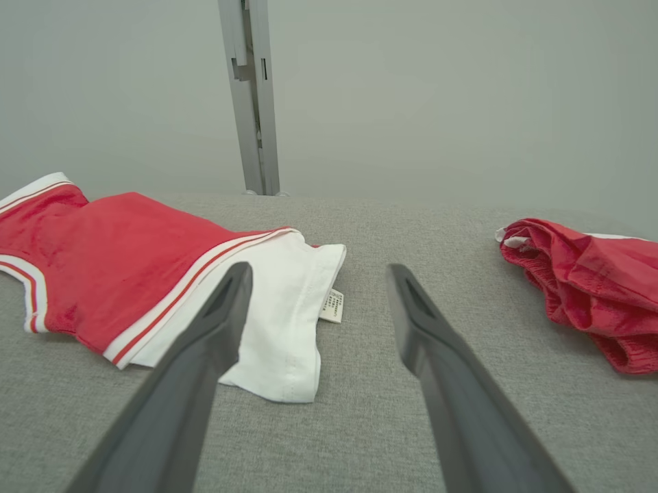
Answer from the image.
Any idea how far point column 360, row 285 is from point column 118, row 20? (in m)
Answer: 0.673 m
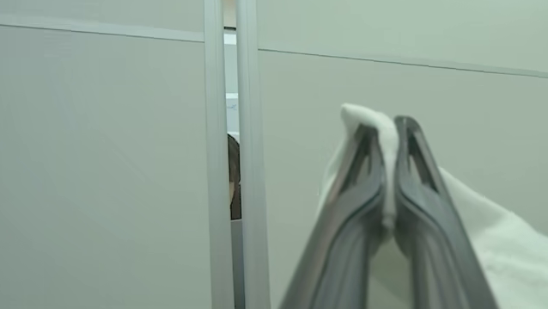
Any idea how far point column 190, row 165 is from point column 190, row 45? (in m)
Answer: 0.191 m
